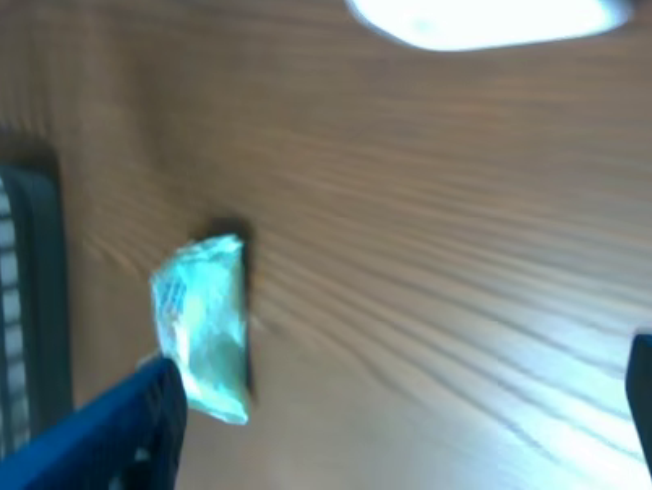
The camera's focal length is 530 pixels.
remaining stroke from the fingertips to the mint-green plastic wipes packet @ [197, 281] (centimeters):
21.4
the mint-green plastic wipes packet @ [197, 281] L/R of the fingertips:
left
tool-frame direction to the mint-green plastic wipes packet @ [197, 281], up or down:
down
